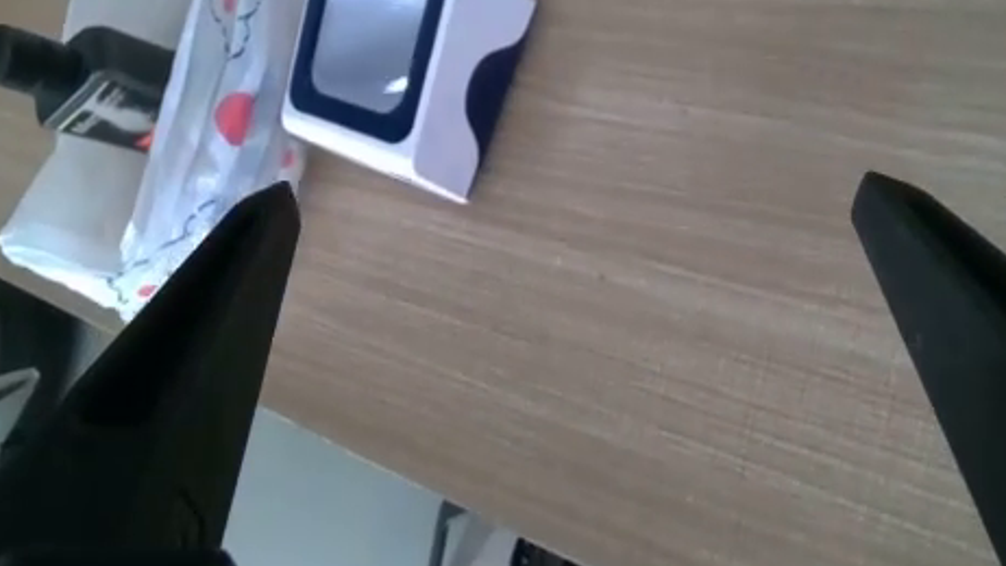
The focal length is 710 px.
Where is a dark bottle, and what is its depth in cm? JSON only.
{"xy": [92, 77], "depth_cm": 36.5}
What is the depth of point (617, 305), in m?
0.290
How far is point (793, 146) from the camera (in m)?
0.267
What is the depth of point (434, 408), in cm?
32.4
